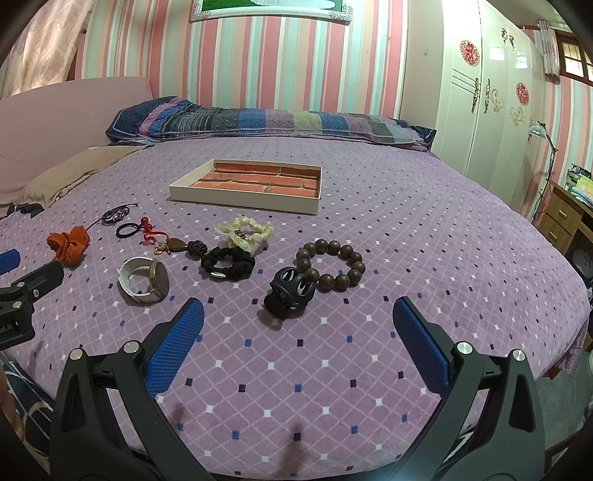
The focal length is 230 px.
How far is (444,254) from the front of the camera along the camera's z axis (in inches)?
13.91

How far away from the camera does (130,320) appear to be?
208 millimetres

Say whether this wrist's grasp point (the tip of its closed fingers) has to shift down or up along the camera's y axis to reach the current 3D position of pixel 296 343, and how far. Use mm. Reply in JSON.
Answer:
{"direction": "down", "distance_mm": 75}

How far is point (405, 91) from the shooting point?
61.44 inches

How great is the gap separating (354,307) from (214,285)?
0.173m

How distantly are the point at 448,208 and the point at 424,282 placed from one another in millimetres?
388

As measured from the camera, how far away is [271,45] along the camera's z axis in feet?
4.559

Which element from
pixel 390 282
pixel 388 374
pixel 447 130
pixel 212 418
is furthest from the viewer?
pixel 447 130

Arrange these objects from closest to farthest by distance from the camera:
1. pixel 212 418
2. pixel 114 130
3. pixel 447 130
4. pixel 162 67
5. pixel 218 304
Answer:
pixel 212 418
pixel 218 304
pixel 114 130
pixel 447 130
pixel 162 67

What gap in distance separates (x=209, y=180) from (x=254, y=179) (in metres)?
0.124

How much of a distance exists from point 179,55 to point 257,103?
907 mm

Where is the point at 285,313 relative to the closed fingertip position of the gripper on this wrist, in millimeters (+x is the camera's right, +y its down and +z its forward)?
(-13, 47, 106)

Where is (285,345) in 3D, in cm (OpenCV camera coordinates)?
(-1.1, 11.3, 21.7)

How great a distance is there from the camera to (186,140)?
3.727 feet

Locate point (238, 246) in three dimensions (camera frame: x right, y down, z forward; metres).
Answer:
(-0.074, 0.015, 0.293)

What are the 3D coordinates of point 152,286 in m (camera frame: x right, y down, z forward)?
(-0.168, 0.061, 0.227)

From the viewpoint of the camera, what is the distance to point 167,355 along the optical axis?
0.230 ft

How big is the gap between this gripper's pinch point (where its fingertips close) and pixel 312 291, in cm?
11.3

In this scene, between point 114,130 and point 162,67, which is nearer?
point 114,130

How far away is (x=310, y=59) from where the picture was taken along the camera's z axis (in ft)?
4.839

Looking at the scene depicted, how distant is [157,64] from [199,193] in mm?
2000

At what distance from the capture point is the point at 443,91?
109.1 centimetres

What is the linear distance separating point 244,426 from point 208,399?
1.67 inches

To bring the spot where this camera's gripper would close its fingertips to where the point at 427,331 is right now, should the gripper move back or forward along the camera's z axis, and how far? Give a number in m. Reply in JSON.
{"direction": "back", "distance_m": 0.054}

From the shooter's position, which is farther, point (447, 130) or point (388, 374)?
point (447, 130)

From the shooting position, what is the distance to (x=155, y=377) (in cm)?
5.8

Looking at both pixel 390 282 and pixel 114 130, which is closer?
pixel 390 282
